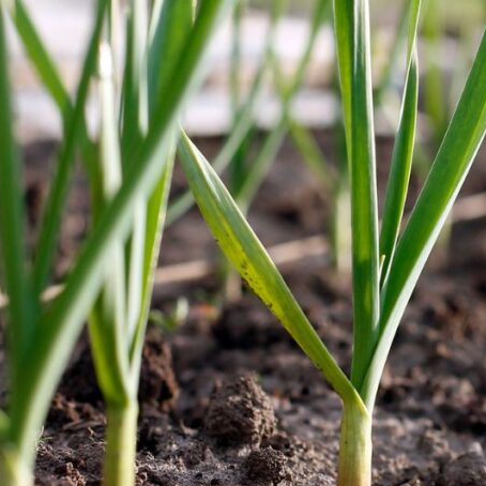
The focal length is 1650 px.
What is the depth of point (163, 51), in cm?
48.6
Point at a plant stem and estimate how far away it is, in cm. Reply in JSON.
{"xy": [119, 471], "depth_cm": 47.6}
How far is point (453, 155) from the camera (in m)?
0.518
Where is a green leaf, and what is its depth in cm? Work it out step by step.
Location: (115, 258)
Edge pixels: (108, 34), (111, 403)
Size in the image = sqrt((111 - 108)^2 + (403 - 34)^2) = 369 px
Real size: about 9.9 cm
Distance = focal length * real size / size in the image = 1650 * 9.9 / 369 = 44.3 cm
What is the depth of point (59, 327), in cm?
41.9
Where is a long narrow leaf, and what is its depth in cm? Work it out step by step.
Location: (257, 266)
Edge pixels: (180, 136), (351, 404)
Size in the image = sqrt((351 - 180)^2 + (404 - 136)^2) = 318 px
Real size: about 9.7 cm
Distance = focal length * real size / size in the image = 1650 * 9.7 / 318 = 50.3 cm
